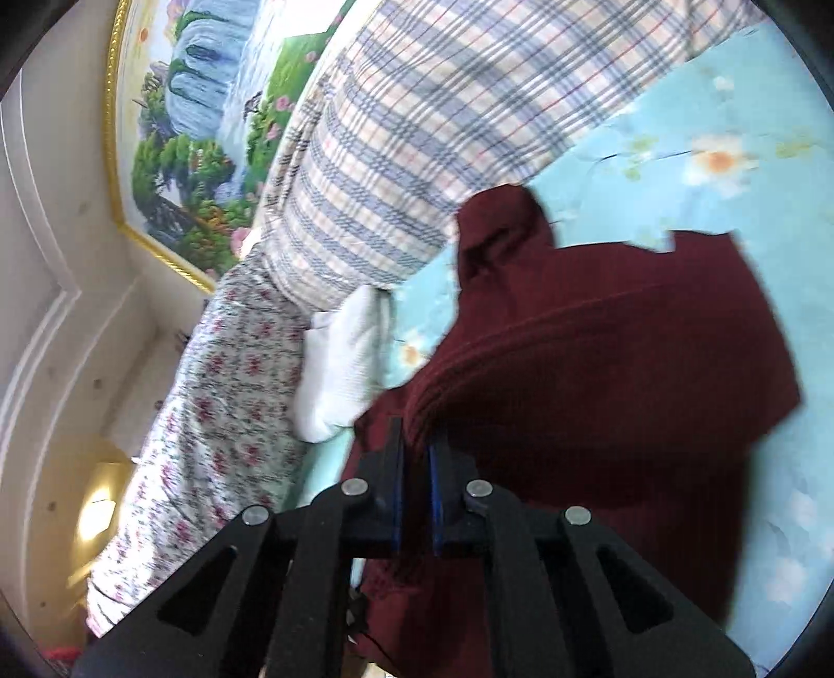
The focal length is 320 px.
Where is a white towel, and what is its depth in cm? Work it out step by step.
Location: (345, 342)
Endpoints: (331, 436), (354, 291)
Size in pixels = √((354 − 331)² + (436 − 291)²) = 147 px
Real size ≈ 34.3 cm
Distance = focal length × real size ÷ size in pixels = 320 × 34.3 ÷ 147 = 74.7 cm
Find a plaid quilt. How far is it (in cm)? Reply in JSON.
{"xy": [450, 99], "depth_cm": 36.9}
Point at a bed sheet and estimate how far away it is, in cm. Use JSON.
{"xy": [650, 175], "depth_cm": 26.5}
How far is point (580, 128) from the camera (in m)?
0.34
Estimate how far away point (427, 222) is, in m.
0.57
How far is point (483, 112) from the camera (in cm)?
37.3
